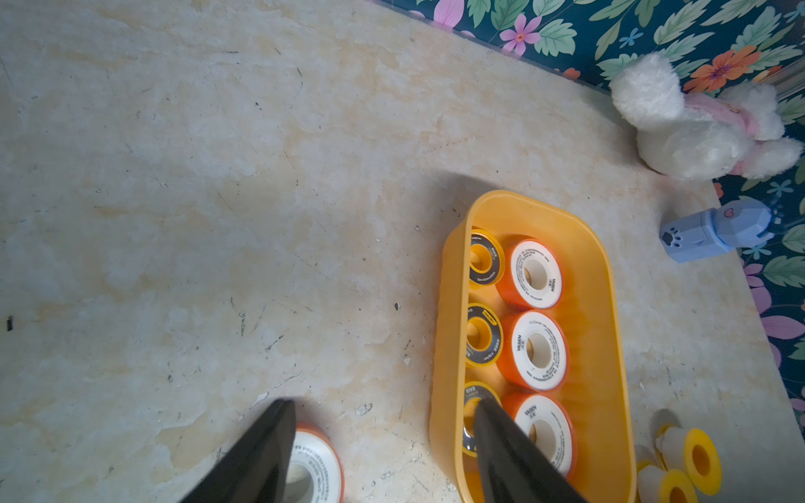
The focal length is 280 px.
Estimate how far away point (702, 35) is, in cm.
44.5
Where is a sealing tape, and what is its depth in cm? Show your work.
Pixel: (529, 287)
Edges: (523, 308), (542, 245)
Apparent span = √((542 - 523)² + (308 - 245)²) = 66 px
Real span ≈ 6.7 cm
Depth = focal length · real span / apparent span = 280 · 6.7 / 66 = 28.4 cm
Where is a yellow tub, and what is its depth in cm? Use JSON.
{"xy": [591, 392], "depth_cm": 25.1}
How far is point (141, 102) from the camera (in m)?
0.24
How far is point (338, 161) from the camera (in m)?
0.29
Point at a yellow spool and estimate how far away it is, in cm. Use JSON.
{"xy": [686, 447], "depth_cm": 29.7}
